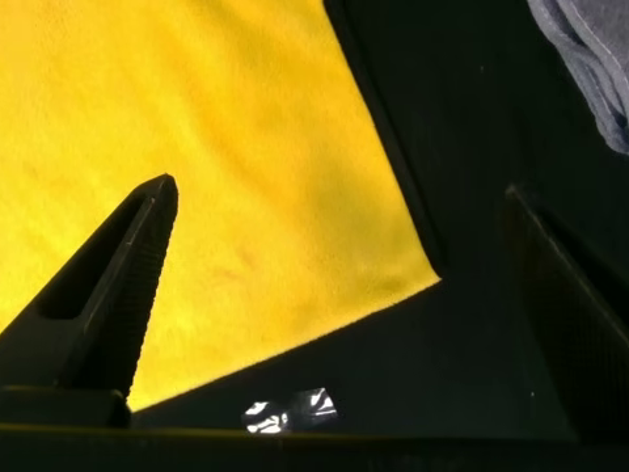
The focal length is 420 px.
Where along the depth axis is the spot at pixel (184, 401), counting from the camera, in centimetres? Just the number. 27.3
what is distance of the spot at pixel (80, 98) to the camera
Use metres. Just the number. 0.224
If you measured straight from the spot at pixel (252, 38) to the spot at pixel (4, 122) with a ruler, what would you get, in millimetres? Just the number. 146
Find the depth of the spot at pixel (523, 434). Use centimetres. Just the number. 28.4
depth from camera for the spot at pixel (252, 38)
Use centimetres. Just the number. 21.8
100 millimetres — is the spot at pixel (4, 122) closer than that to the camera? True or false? false
